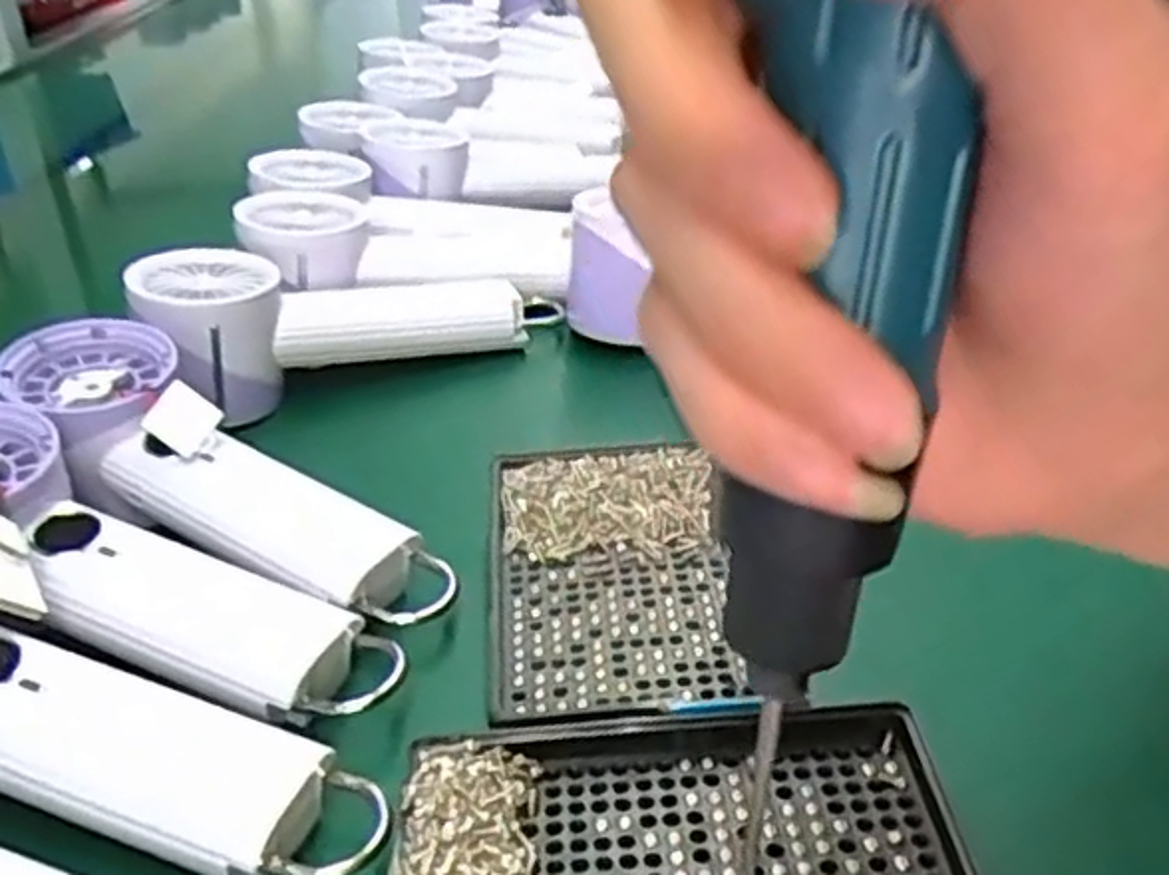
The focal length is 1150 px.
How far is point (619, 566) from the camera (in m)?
0.368
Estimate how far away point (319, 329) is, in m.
0.497
